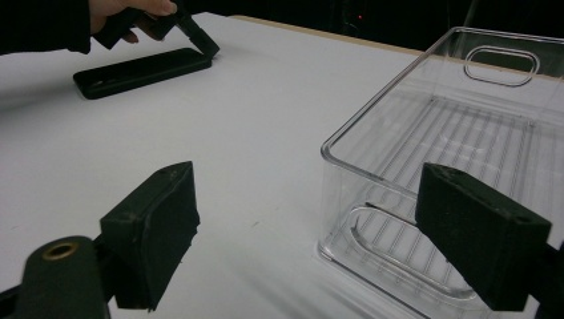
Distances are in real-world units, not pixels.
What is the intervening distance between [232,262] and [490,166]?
8.29 inches

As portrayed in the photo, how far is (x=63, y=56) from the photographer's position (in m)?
0.445

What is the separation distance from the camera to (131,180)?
0.740ft

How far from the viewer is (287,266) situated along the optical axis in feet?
0.546

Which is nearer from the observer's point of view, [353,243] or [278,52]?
[353,243]

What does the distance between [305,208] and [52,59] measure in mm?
472

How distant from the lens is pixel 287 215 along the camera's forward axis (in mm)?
195

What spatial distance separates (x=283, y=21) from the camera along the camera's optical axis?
5.236ft

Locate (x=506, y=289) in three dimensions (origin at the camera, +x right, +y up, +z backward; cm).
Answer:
(5.2, -3.0, -6.5)

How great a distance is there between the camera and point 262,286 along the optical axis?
157mm

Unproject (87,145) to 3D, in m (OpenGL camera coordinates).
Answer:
(-0.177, 0.013, -0.262)

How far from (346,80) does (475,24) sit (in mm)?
1498

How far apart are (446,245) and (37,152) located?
0.316 meters

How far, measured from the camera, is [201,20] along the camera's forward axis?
0.608 meters

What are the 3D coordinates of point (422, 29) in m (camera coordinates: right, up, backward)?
(0.849, 0.780, -1.718)

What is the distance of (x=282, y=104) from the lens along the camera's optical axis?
317 millimetres

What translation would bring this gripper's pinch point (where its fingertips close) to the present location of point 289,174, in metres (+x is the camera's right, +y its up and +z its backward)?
(-0.002, -0.003, -0.115)

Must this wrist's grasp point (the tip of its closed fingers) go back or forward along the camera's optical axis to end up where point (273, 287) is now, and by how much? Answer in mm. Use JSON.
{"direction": "forward", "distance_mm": 44}

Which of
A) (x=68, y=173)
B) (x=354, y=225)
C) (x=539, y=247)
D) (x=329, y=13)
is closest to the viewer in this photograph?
(x=539, y=247)

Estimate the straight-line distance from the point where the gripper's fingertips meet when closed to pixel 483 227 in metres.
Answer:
0.059

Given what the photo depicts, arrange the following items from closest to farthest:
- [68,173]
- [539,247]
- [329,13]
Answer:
[539,247] < [68,173] < [329,13]

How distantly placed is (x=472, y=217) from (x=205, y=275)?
13.8 cm

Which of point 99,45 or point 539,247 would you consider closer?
point 539,247

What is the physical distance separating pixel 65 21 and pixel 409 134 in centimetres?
36.8

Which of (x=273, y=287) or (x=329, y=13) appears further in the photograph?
(x=329, y=13)

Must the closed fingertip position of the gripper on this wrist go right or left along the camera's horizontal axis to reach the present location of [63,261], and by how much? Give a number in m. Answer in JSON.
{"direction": "left", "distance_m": 0.050}

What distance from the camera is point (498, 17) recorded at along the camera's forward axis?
141.5 centimetres
